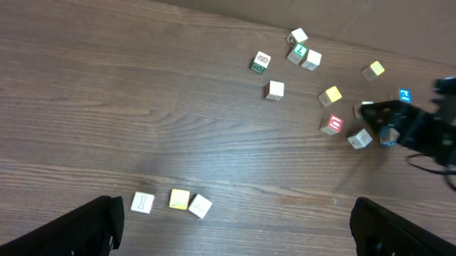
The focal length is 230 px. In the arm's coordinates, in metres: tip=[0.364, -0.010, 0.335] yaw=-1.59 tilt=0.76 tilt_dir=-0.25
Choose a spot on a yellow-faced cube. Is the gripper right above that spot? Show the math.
Yellow-faced cube: pixel (179, 195)
Spot straight below the gripper: (187, 198)
Gap right in the picture ≈ -0.013 m
Gap up in the picture ≈ 0.006 m
Picture right, in the arm's axes = (cos(yaw), sin(yaw)) = (cos(-1.59), sin(-1.59)) = (-0.019, -1.000)
Picture up, in the arm's axes = (-sin(yaw), cos(yaw)) = (1.000, -0.019)
Move = gap right × picture right + gap up × picture up = -0.013 × (-0.019, -1.000) + 0.006 × (1.000, -0.019) = (0.006, 0.013) m
Target = tip + move = (0.364, -0.010) + (0.006, 0.013) = (0.370, 0.003) m
Distance to move = √(0.006² + 0.013²) = 0.014 m
Lined up (within 0.02 m)? 0.014 < 0.02, so yes
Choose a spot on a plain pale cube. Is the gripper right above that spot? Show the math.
Plain pale cube: pixel (200, 205)
Spot straight below the gripper: (187, 198)
Gap right in the picture ≈ 0.023 m
Gap up in the picture ≈ -0.012 m
Picture right, in the arm's axes = (cos(yaw), sin(yaw)) = (cos(-1.59), sin(-1.59)) = (-0.019, -1.000)
Picture up, in the arm's axes = (-sin(yaw), cos(yaw)) = (1.000, -0.019)
Move = gap right × picture right + gap up × picture up = 0.023 × (-0.019, -1.000) + (-0.012) × (1.000, -0.019) = (-0.012, -0.023) m
Target = tip + move = (0.364, -0.010) + (-0.012, -0.023) = (0.352, -0.033) m
Distance to move = √((-0.012)² + (-0.023)²) = 0.026 m
Lined up (within 0.02 m)? 0.026 ≥ 0.02, so no
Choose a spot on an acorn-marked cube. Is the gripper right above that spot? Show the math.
Acorn-marked cube: pixel (261, 60)
Spot straight below the gripper: (187, 198)
Gap right in the picture ≈ 0.139 m
Gap up in the picture ≈ 0.280 m
Picture right, in the arm's axes = (cos(yaw), sin(yaw)) = (cos(-1.59), sin(-1.59)) = (-0.019, -1.000)
Picture up, in the arm's axes = (-sin(yaw), cos(yaw)) = (1.000, -0.019)
Move = gap right × picture right + gap up × picture up = 0.139 × (-0.019, -1.000) + 0.280 × (1.000, -0.019) = (0.277, -0.144) m
Target = tip + move = (0.364, -0.010) + (0.277, -0.144) = (0.641, -0.154) m
Distance to move = √(0.277² + (-0.144)²) = 0.312 m
Lined up (within 0.02 m)? 0.312 ≥ 0.02, so no
